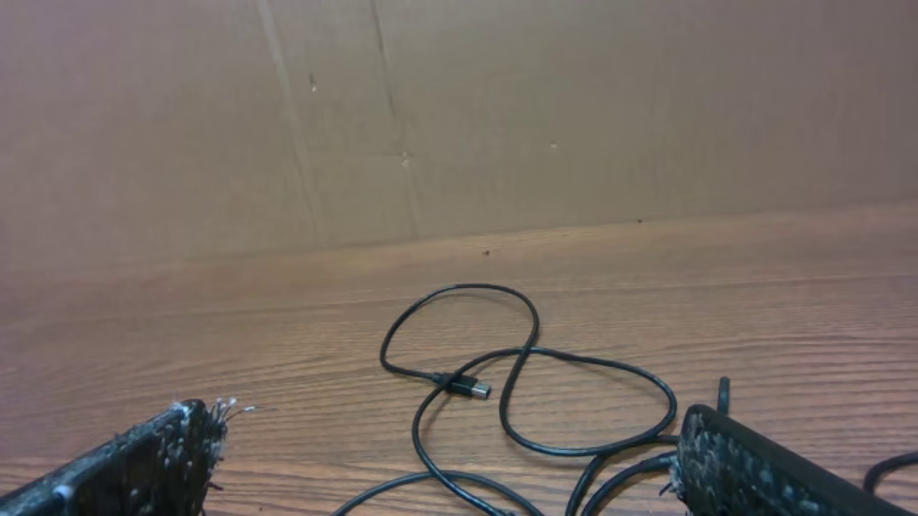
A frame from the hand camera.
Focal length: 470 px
Measured at the fingertips, my distance to the plug at pixel (469, 387) is 27.5 cm.
